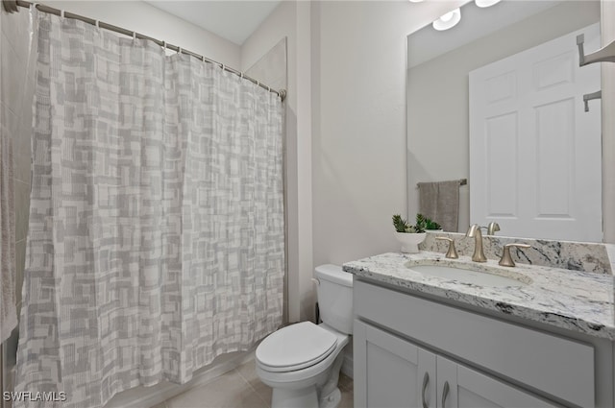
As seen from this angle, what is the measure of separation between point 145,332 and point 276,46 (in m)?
2.23

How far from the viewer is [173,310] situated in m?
1.36

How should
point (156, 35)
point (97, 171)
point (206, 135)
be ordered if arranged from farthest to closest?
1. point (156, 35)
2. point (206, 135)
3. point (97, 171)

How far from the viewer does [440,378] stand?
2.53ft

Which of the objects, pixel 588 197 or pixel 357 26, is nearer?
pixel 588 197

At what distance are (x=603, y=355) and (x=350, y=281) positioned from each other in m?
0.97

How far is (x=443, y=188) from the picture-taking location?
127 centimetres

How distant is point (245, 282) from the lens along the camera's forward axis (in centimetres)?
168

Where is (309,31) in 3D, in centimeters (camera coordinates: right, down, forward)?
(2, -138, 195)

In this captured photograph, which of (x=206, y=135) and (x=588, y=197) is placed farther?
(x=206, y=135)

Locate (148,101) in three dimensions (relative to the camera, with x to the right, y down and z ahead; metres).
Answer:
(-0.83, -0.54, 1.28)

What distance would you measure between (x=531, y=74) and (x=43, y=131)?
2073 mm

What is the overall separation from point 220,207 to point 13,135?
93 centimetres

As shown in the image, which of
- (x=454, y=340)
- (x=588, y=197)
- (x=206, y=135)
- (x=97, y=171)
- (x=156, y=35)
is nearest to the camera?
(x=454, y=340)

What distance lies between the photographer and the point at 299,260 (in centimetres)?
188

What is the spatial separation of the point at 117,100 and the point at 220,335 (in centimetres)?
146

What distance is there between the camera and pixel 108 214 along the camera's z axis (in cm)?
119

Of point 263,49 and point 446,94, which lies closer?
point 446,94

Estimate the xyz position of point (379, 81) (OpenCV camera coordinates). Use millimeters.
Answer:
(443, -761, 1511)

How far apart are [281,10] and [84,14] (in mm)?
1421

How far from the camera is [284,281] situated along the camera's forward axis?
200cm

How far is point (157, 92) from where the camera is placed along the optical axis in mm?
1297

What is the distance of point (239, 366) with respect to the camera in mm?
1771
